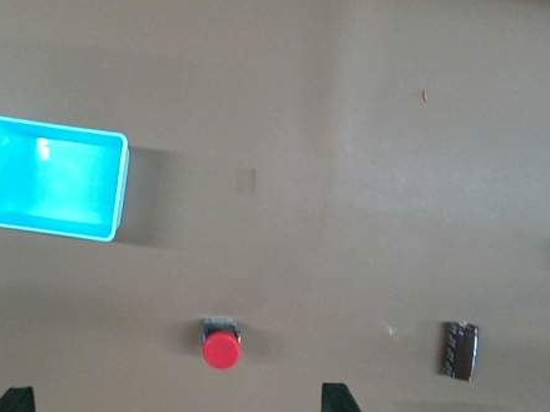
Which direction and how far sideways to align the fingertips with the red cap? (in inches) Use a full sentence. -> In the left-right direction, the red cap is displaced from the claw by 0.9 inches right.
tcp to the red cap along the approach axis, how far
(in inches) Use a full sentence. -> Moving straight along its axis, the tool tip reaches the level of the red cap after 12.6 inches.
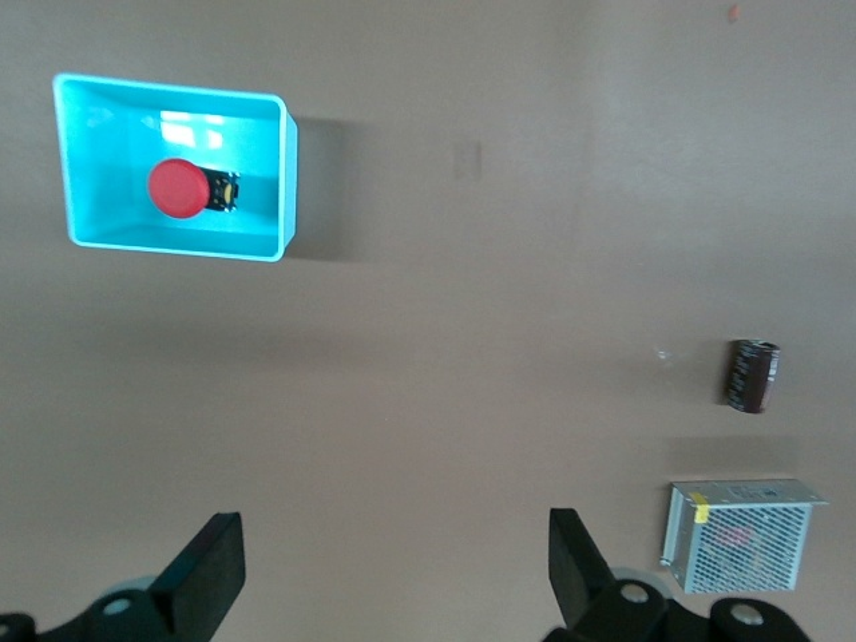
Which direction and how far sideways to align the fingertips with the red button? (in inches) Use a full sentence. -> In the left-right direction, the red button is displaced from the claw by 6.1 inches left.
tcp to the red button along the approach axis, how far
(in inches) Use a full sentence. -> Moving straight along its axis, the tool tip reaches the level of the red button after 7.3 inches.
